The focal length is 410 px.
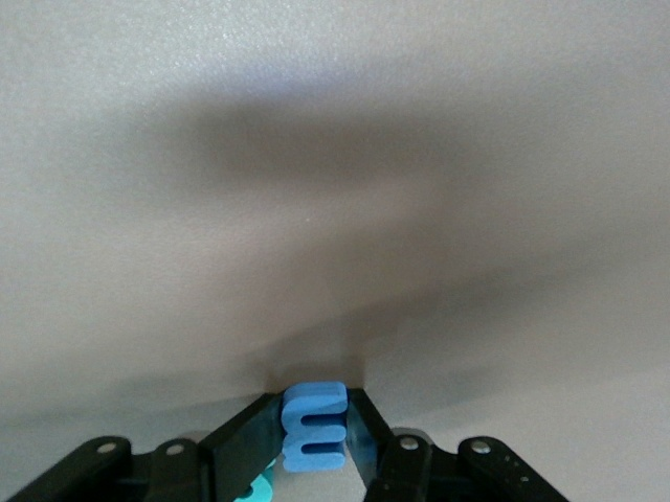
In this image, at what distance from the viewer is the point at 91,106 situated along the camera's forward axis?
0.354 ft

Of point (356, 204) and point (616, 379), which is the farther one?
point (616, 379)

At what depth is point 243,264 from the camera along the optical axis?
128mm

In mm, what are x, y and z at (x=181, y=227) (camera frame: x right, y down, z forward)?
(-47, -9, 122)

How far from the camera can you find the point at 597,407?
0.167m

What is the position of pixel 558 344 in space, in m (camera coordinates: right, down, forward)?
(0.083, 0.034, 0.152)

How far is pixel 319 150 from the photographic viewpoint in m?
0.118

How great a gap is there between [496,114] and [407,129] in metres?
0.027

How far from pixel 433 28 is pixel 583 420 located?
6.42 inches

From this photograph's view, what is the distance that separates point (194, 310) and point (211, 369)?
0.079 feet

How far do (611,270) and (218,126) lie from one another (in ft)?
0.459

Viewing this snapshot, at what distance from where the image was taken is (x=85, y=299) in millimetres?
128

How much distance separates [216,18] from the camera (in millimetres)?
103

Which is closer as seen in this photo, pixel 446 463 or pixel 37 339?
pixel 446 463

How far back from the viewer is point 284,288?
0.133 m

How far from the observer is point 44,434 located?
145mm

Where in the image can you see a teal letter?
(259, 487)

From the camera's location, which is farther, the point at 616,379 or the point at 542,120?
the point at 616,379
